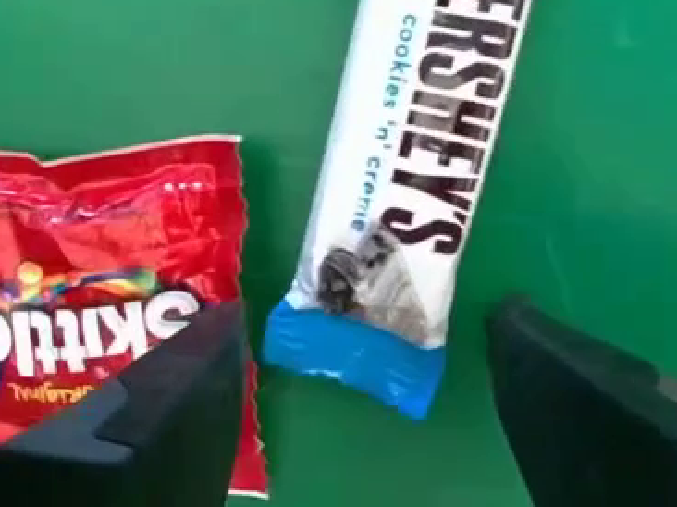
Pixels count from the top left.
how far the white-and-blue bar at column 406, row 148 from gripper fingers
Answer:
Approx. 3.2 centimetres.
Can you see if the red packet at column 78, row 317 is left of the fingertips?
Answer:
Yes.
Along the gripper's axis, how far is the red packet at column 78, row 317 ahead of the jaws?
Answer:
Approx. 0.8 centimetres.
